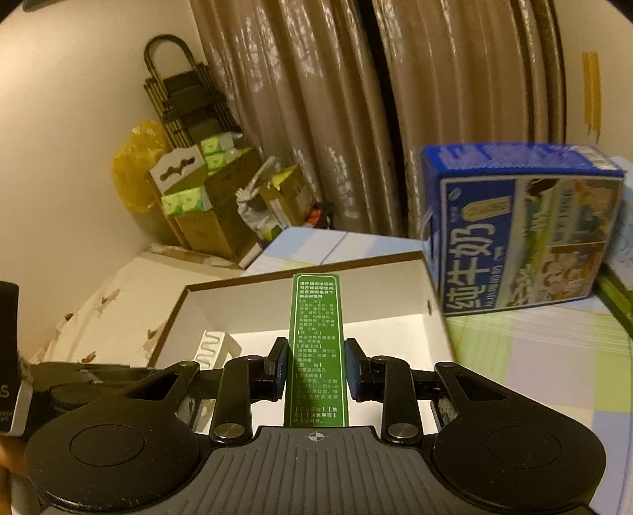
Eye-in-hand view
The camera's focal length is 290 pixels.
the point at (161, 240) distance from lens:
5.3 feet
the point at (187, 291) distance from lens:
1.4 feet
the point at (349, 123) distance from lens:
4.4 feet
